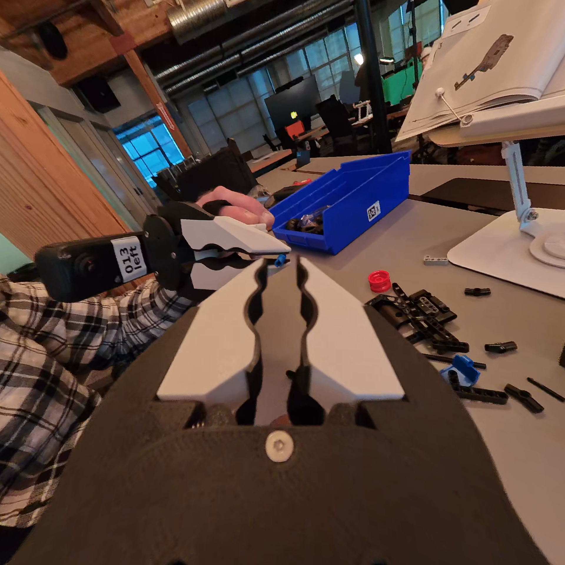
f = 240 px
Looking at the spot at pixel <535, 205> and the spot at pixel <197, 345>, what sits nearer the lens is the spot at pixel <197, 345>.
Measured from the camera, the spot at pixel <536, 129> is 0.224 meters away.
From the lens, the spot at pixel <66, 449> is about 0.251 meters away.
